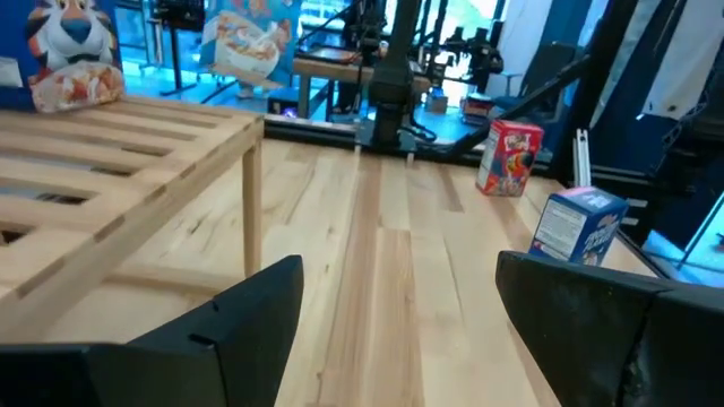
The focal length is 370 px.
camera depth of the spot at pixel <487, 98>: 356.5 cm
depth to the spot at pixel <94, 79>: 22.7 cm
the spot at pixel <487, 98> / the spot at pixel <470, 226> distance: 337.7 cm
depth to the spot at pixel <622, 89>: 261.5 cm
